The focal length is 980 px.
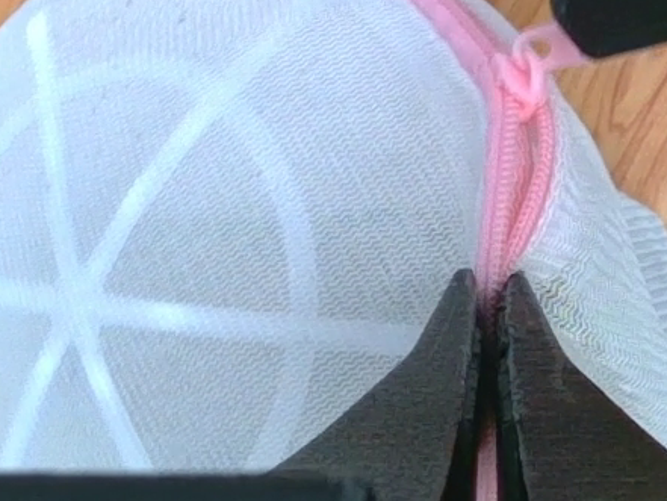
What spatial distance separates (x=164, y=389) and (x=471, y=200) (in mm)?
62

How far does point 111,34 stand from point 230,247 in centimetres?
4.9

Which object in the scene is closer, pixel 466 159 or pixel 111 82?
pixel 466 159

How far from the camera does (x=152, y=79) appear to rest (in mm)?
181

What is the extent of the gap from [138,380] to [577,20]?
0.316 feet

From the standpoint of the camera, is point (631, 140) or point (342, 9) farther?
point (631, 140)

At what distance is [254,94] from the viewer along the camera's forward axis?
0.559ft

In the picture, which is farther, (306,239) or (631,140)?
(631,140)

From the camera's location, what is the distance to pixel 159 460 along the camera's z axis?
173 mm

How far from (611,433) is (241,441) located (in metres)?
0.090

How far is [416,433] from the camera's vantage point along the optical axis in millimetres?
88

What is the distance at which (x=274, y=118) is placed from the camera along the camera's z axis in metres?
0.168

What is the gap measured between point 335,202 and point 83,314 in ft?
0.170

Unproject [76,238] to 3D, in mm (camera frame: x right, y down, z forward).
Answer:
(-45, -3, 185)

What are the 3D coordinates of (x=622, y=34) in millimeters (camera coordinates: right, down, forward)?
(39, -29, 128)

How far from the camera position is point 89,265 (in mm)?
183

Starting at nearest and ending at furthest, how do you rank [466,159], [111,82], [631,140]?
1. [466,159]
2. [111,82]
3. [631,140]

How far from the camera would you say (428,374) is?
0.104 m

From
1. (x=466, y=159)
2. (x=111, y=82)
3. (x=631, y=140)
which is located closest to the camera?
(x=466, y=159)

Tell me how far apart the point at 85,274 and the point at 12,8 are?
12.9cm

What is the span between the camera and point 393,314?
0.508 ft

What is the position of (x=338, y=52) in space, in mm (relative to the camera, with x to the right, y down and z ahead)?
(1, -33, 165)

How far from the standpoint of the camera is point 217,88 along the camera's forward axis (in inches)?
6.85
